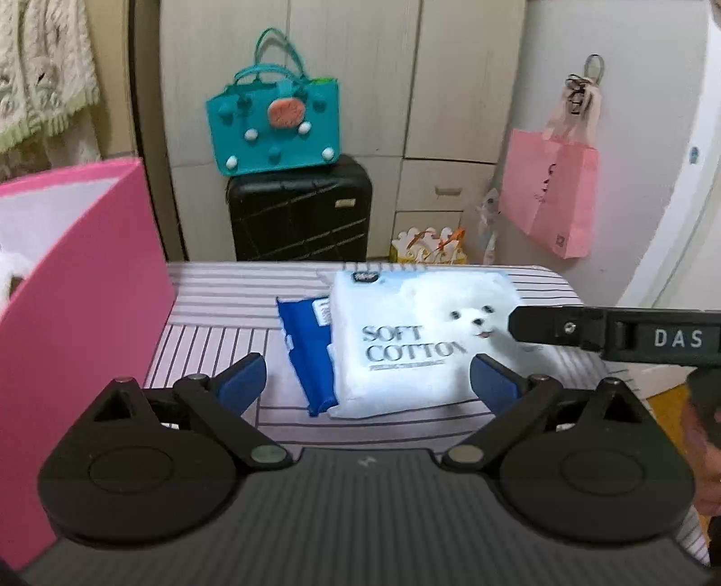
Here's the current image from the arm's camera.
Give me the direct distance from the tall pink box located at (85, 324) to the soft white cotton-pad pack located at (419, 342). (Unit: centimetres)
17.3
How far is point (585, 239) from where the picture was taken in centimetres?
65.5
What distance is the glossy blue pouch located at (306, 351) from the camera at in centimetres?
19.3
